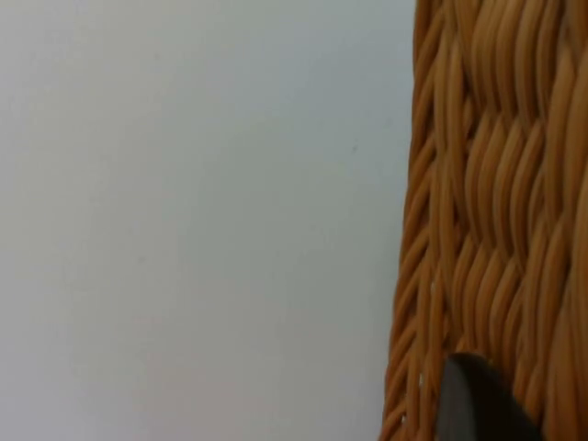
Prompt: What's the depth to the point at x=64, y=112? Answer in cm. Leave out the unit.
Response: 24.7

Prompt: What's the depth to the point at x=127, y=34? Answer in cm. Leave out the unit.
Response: 26.5

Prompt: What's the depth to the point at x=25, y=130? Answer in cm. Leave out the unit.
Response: 23.9

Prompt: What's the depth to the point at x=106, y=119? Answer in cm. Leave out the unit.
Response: 25.6

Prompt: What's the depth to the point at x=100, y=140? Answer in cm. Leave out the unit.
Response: 25.4

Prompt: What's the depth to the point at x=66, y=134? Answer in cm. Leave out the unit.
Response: 24.7

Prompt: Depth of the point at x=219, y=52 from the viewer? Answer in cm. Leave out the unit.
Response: 28.8

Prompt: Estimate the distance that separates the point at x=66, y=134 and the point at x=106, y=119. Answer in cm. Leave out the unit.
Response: 1.9

